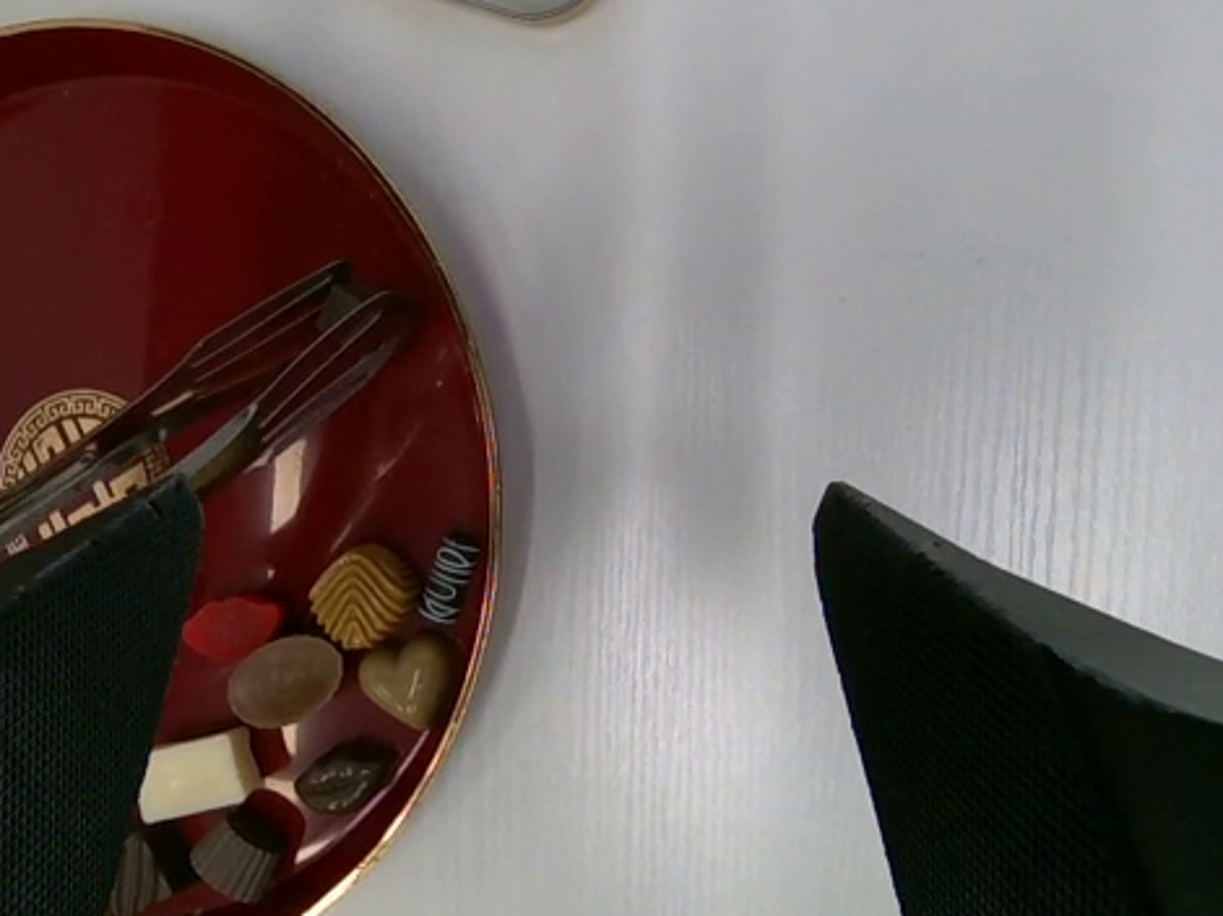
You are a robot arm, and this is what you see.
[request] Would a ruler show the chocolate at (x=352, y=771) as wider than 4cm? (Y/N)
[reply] N
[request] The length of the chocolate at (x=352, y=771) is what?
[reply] 2.7cm
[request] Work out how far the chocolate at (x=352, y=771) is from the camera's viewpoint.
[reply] 30.2cm
